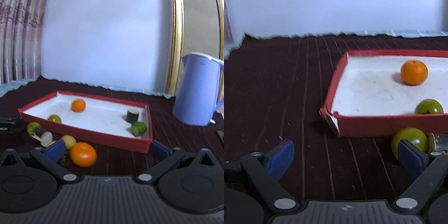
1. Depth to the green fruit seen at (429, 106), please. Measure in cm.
19.8 centimeters
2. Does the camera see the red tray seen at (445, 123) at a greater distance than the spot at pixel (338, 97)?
no
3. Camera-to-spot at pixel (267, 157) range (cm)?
10.5 centimeters
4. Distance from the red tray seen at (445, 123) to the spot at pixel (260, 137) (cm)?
20.3 centimeters
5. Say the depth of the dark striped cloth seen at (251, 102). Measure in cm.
30.0 centimeters
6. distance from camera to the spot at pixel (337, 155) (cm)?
20.0 centimeters
